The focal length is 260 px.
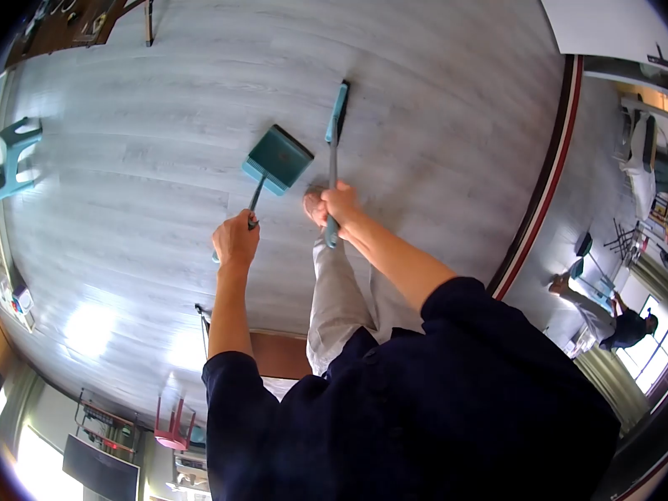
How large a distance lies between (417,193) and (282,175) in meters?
0.662

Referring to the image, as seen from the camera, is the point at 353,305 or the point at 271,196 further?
the point at 271,196

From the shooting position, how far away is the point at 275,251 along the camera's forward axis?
4.109ft

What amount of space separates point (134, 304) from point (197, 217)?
799mm

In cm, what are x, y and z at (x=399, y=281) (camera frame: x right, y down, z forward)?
(9.6, 4.6, 37.0)

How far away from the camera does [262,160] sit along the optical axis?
0.998 metres

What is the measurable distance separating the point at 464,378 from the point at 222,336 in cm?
32.4

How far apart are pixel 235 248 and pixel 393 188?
942mm

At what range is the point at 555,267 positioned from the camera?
5.484 ft

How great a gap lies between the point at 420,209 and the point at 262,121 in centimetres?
87.9

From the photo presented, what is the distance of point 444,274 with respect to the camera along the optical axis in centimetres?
35.3

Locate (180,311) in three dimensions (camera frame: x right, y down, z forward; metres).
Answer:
(-0.925, 0.366, 1.314)

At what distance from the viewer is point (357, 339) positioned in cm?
48.7

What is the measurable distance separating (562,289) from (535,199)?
1.220 metres

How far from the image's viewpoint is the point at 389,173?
45.50 inches

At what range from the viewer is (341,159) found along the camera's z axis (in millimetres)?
1096

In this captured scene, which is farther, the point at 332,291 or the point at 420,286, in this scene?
the point at 332,291

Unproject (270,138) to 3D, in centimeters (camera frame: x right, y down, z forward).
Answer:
(-26.8, -47.0, 98.6)

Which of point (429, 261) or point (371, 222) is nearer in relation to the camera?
point (429, 261)

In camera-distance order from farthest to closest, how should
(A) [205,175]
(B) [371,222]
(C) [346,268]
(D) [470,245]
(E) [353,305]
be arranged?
1. (D) [470,245]
2. (A) [205,175]
3. (C) [346,268]
4. (E) [353,305]
5. (B) [371,222]

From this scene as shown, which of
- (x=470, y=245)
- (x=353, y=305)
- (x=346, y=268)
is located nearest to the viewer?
(x=353, y=305)

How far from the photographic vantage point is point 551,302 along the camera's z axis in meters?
1.913

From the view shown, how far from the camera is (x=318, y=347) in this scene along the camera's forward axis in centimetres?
57.3
